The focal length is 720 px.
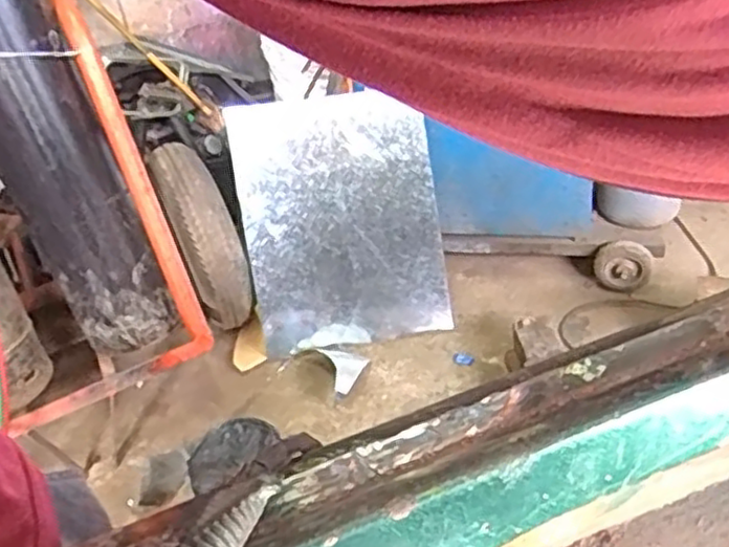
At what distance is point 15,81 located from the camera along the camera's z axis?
146.4cm

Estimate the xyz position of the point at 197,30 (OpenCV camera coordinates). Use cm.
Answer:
(-56.7, -83.3, 250.1)

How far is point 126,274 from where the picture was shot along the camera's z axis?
1654 millimetres

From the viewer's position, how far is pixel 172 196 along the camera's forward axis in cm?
175.8

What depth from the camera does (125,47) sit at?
2.291 m

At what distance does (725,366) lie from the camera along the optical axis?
0.745 ft

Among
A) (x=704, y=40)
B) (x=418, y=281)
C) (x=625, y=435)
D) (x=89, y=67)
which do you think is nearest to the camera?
(x=704, y=40)

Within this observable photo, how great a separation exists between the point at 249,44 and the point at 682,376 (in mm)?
2434

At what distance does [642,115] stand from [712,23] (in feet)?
0.146

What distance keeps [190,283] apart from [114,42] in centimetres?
103.9

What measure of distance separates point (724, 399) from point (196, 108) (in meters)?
2.182

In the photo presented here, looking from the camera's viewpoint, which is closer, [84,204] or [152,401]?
[84,204]

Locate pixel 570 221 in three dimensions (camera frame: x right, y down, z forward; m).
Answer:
(0.534, -0.135, 1.828)

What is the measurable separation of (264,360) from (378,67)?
1.718 meters

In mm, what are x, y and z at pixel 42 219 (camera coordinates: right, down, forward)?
(-667, -117, 1589)

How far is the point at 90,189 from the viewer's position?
156.9 centimetres

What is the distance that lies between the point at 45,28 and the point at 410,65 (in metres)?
1.442

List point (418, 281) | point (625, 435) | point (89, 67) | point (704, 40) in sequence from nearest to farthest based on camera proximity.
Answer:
point (704, 40), point (625, 435), point (89, 67), point (418, 281)

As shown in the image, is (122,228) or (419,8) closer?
(419,8)

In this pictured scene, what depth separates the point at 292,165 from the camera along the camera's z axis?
1.784m

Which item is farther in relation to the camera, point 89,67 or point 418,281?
point 418,281

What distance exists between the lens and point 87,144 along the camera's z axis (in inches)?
61.17

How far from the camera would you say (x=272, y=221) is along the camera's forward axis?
1.827m
